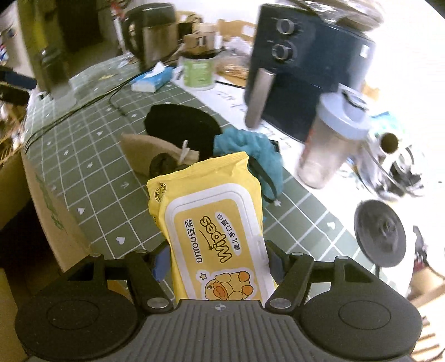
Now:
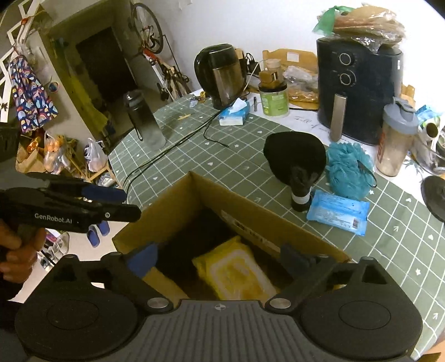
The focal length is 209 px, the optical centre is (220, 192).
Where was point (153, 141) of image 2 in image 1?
[64, 101]
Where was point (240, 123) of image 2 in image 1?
[152, 90]
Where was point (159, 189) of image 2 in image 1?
[47, 156]
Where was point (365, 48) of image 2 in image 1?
[317, 16]
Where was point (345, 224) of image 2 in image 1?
hidden
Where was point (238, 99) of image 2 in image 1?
[159, 63]
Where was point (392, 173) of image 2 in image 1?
[317, 184]
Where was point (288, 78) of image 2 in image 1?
[229, 49]
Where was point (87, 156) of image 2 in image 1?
[26, 108]
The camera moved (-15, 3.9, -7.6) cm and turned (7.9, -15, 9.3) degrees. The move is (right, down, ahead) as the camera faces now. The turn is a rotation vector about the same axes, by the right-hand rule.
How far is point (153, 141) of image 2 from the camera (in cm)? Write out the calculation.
In image 1: (64, 101)
Lens distortion: too large to triangulate
Estimated depth ≈ 68.0 cm
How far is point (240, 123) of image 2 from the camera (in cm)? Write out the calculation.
In image 1: (152, 90)
Lens distortion: too large to triangulate
Estimated depth ≈ 65.5 cm
